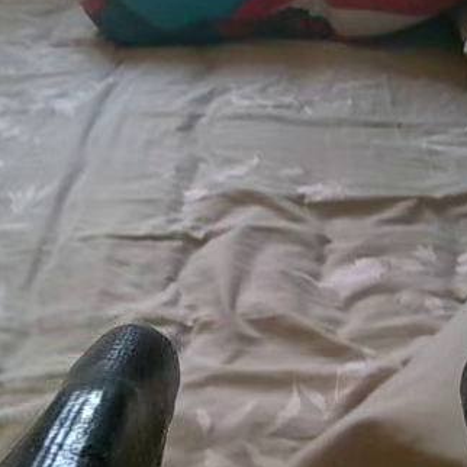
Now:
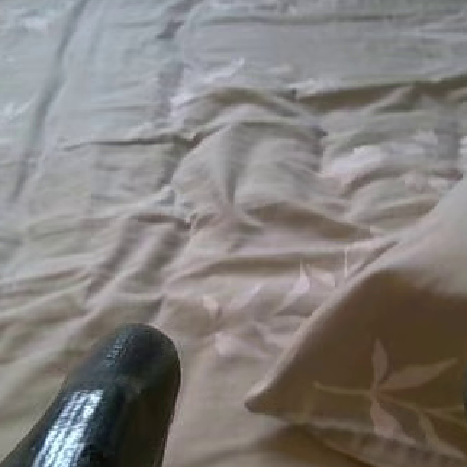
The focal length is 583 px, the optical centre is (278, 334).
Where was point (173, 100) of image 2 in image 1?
[186, 194]
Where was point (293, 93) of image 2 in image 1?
[302, 198]
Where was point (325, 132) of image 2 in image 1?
[329, 240]
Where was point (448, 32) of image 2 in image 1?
[454, 146]
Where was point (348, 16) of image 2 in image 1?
[360, 122]
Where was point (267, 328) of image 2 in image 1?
[256, 449]
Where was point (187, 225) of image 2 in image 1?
[189, 328]
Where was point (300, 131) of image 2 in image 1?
[305, 238]
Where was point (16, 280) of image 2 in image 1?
[20, 376]
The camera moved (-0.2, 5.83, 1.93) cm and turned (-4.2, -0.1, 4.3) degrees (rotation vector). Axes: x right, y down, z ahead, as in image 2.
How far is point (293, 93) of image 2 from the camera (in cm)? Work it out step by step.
Same point in image 1: (302, 198)
Lens distortion: small
Corrected for the turn = (302, 198) rotated by (4.2, 0.1, -4.3) degrees = (291, 151)
Shift in y = 151 - 93 = 58 px
Pixels from centre = 151 - 334 = -183 px
Depth = (focal length * move down - pixels from centre * move ahead) / shift = (583 * 5.83 - (-183) * 1.93) / 58 = (3398.89 - (-353.19)) / 58 = 3752.08 / 58 = 64.7 cm
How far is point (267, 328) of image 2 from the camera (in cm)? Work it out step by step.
Same point in image 1: (256, 449)
Lens distortion: small
Corrected for the turn = (256, 449) rotated by (4.2, 0.1, -4.3) degrees = (264, 406)
Shift in y = 406 - 328 = 78 px
Pixels from centre = 406 - 334 = 72 px
Depth = (focal length * move down - pixels from centre * move ahead) / shift = (583 * 5.83 - 72 * 1.93) / 78 = (3398.89 - 138.96) / 78 = 3259.93 / 78 = 41.8 cm
